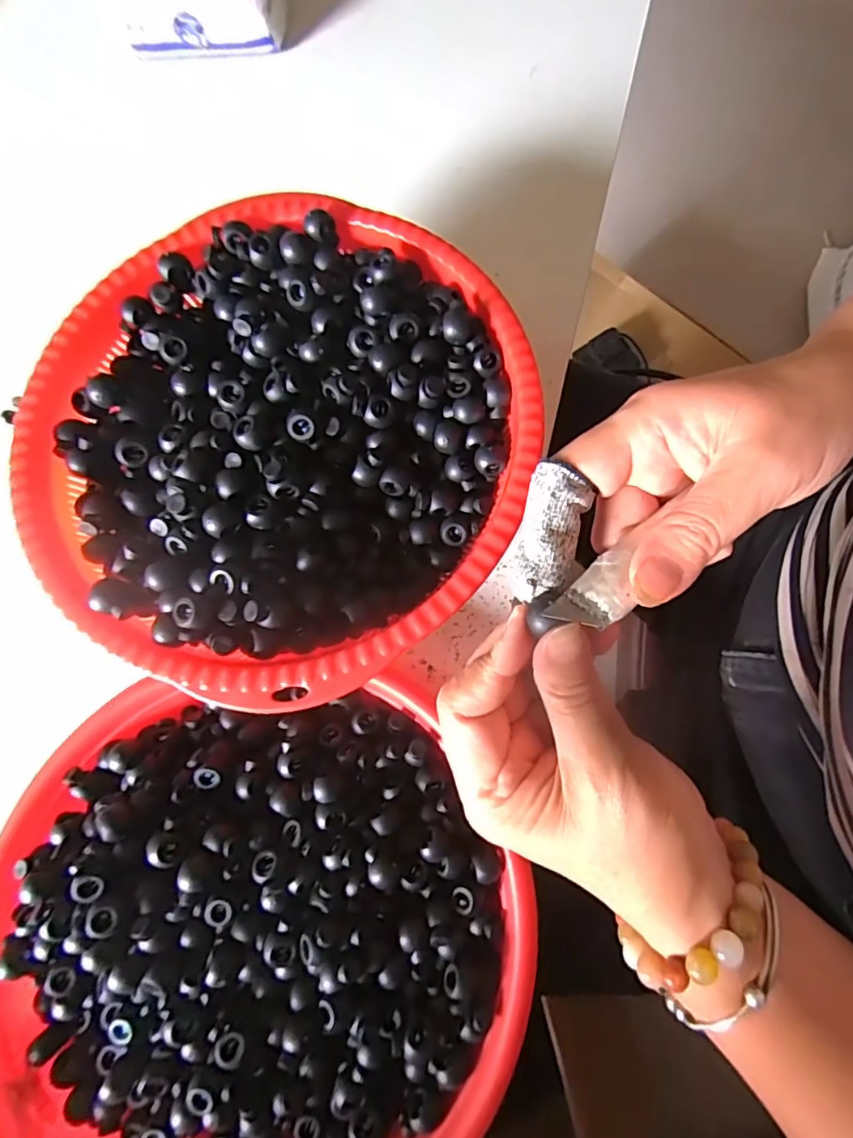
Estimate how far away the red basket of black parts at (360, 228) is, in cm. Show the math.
Endpoints: (9, 450), (541, 450)
True size ≈ 26.9 cm
Size in pixels = 541 − 9 = 532 px
Focal length ≈ 560 px
Depth = focal length × true size ÷ size in pixels = 560 × 26.9 ÷ 532 = 28.3 cm
